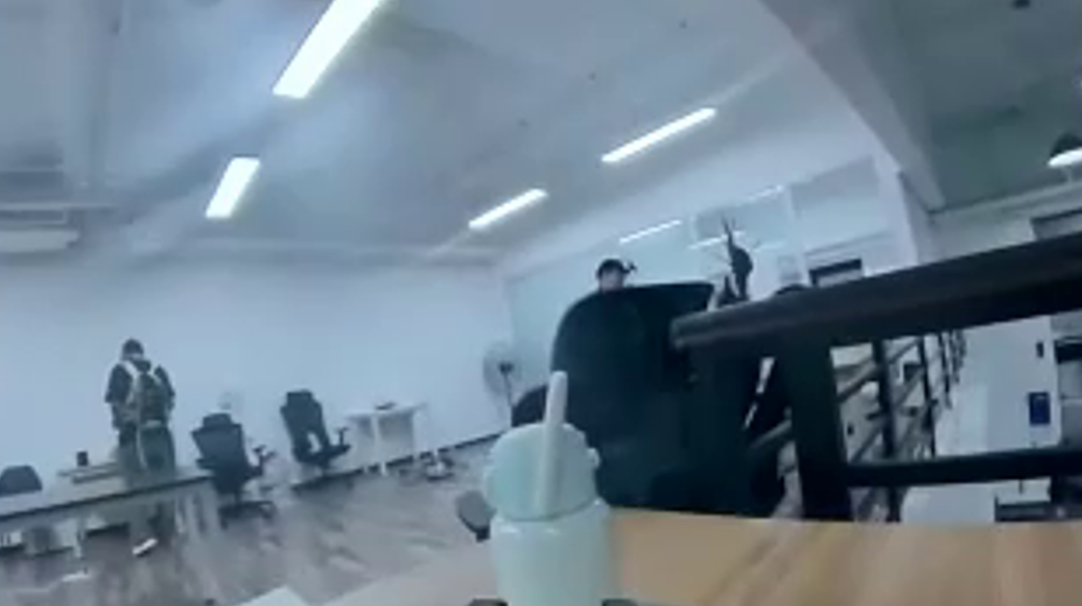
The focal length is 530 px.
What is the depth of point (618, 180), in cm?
545.5
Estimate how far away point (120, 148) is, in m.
3.276
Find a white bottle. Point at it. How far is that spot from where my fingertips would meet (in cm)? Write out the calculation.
Where the fingertips would meet: pixel (524, 591), depth ≈ 10.7 cm
White bottle: pixel (551, 579), depth ≈ 30.5 cm
Ahead = object depth - fingertip depth = 30.5 - 10.7 = 19.8 cm
Right of the fingertips ≈ 0.4 cm
Down from the fingertips ≈ 9.1 cm
Distance = √(ahead² + right² + down²) = √(19.8² + 0.4² + 9.1²) = 21.8 cm
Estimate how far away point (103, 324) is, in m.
3.991
